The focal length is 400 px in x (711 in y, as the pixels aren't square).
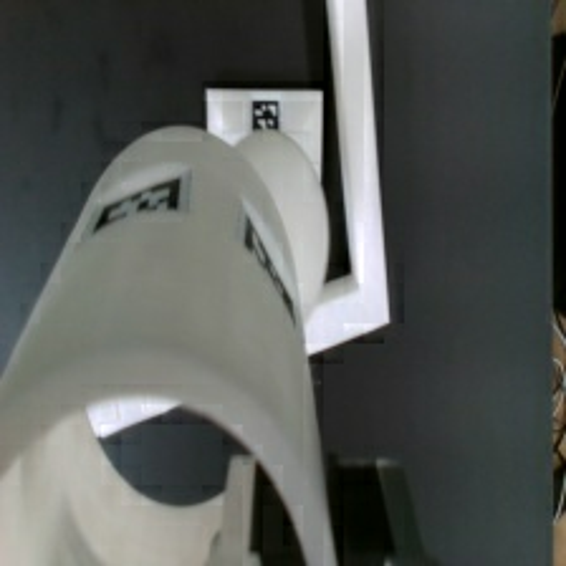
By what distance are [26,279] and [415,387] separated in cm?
31.9

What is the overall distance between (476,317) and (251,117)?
20.8cm

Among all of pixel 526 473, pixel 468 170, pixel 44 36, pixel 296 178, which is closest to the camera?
pixel 296 178

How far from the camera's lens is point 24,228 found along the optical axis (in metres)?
0.308

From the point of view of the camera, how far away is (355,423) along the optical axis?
1.125 feet

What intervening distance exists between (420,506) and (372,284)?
13.8 cm

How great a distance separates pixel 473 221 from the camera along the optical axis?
1.068 feet

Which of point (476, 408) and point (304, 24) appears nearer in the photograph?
point (304, 24)

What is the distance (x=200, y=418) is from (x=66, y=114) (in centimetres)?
16.7

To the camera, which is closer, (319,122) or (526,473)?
(319,122)

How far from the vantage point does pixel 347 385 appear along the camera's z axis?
1.111 feet

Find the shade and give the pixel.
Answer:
(165, 317)

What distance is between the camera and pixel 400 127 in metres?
0.313

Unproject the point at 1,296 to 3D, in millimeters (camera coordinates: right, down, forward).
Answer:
(-224, 8, 313)

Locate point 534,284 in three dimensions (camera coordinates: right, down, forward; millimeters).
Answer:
(207, 3, 335)

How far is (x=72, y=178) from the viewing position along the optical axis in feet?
1.000

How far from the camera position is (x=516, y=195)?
12.78 inches

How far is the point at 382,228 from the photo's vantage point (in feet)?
1.058
